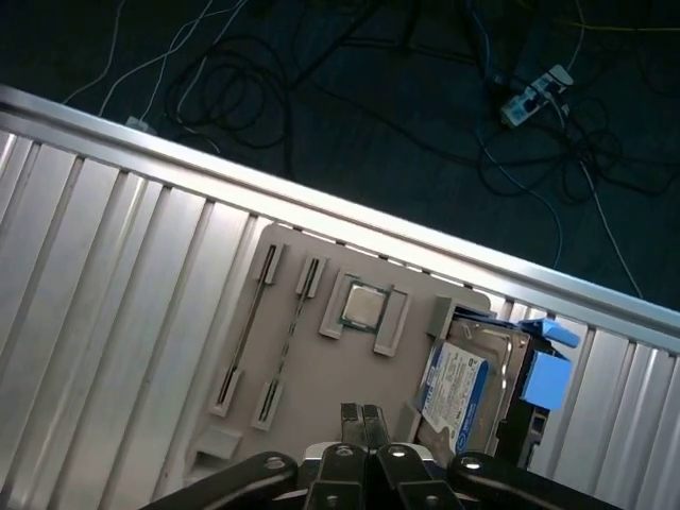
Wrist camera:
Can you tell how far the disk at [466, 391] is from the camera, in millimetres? 262 mm
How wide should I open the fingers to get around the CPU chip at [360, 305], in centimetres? 3 cm
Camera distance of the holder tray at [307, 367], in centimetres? 36 cm
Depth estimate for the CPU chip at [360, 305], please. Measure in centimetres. 35 cm
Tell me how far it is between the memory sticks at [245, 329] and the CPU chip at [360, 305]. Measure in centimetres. 10 cm
